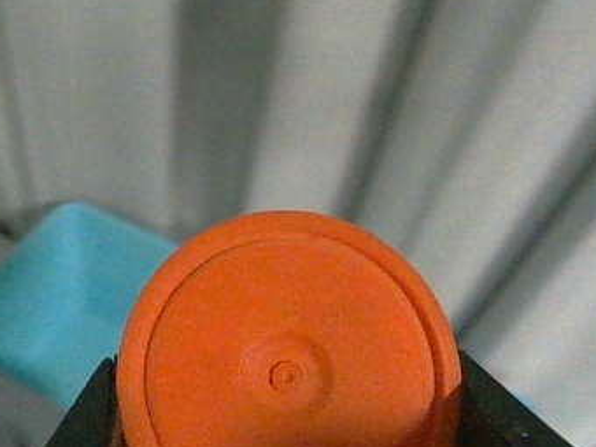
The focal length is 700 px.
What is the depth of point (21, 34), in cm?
40.4
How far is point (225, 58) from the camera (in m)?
0.39
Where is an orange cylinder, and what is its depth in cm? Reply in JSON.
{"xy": [288, 346], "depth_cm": 9.0}
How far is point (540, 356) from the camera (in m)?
0.39
